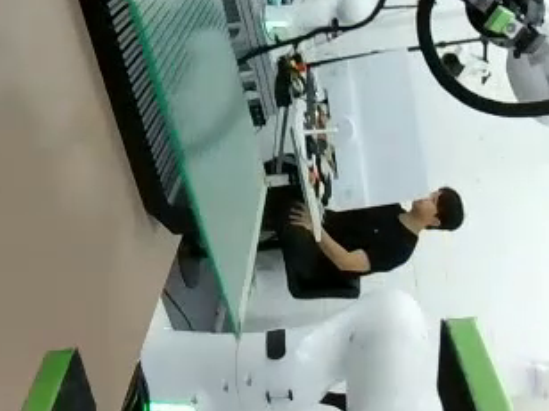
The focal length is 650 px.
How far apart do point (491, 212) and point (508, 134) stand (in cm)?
63.8

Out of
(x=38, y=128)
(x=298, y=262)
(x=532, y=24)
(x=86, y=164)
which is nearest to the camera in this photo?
(x=38, y=128)

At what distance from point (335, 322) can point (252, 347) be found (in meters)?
0.116

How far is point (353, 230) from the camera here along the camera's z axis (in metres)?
2.839

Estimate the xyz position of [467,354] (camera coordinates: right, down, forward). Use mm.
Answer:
(39, 30, 124)

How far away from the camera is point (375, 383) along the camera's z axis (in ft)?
2.520

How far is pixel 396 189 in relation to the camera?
257.0 cm

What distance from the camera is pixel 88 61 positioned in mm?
514

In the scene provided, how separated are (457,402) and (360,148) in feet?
8.256

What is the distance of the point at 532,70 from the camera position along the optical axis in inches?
28.63

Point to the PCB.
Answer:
(189, 88)

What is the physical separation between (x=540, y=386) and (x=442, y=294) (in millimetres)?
3289

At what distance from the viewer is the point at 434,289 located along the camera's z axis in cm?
405.2

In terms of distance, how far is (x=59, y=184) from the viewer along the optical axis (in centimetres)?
44.8

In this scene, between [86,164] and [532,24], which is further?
[532,24]

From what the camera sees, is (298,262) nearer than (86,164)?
No

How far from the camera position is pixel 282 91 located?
249.7 centimetres

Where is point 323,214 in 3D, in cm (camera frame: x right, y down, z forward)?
(21.8, 4.1, 285.9)
